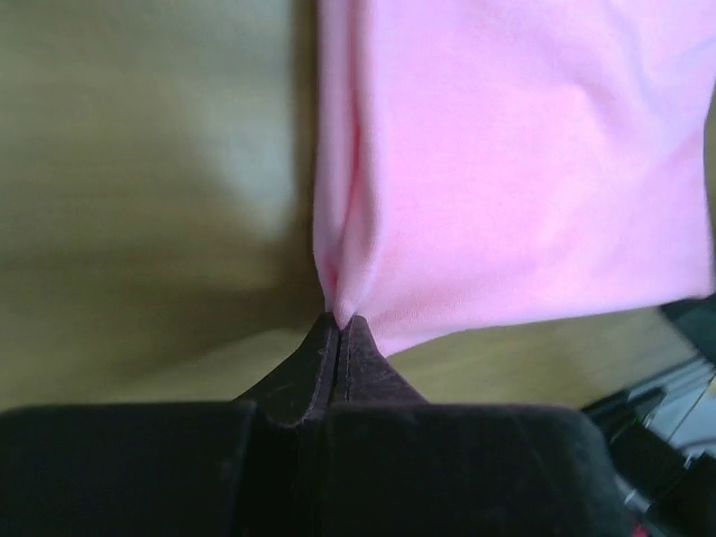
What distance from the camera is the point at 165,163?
10.7 centimetres

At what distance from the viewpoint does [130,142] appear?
0.101 m

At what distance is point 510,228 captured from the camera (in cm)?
17.9

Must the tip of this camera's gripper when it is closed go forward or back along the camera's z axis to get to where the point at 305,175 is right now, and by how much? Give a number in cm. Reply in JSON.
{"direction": "back", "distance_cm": 2.0}

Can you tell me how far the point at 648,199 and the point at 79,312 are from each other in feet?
0.845

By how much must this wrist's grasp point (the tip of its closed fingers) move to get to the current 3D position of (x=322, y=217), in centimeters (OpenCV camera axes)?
(-0.6, -3.4, -1.2)

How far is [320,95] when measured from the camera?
0.119 metres

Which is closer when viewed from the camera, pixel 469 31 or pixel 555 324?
pixel 469 31

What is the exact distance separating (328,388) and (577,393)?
34.8cm

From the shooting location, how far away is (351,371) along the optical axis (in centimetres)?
9.2

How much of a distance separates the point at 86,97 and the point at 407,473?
0.331 feet

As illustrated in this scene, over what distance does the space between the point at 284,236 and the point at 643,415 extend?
482 millimetres

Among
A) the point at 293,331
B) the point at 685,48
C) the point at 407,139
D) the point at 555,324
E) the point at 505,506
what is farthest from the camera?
the point at 555,324

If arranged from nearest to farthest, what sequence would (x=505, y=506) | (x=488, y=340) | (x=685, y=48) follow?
(x=505, y=506)
(x=685, y=48)
(x=488, y=340)

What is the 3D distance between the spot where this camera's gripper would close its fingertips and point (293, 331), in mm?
21

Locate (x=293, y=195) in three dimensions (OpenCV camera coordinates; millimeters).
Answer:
(-20, -24, 130)

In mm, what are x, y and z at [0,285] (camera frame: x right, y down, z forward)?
(-84, 3, 101)

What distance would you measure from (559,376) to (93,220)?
0.320 metres

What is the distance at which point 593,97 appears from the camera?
16.9cm

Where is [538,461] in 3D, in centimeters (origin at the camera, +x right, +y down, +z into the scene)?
(1.3, 1.3, 3.1)

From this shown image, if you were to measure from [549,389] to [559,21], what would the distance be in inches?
10.42

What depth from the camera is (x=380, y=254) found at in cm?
14.6

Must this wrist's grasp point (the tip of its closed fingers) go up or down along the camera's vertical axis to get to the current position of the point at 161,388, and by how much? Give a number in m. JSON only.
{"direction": "down", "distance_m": 0.021}

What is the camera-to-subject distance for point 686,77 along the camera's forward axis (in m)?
0.194

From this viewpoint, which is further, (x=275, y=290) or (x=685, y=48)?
(x=685, y=48)

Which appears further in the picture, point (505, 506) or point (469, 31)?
point (469, 31)

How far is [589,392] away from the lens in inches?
15.02
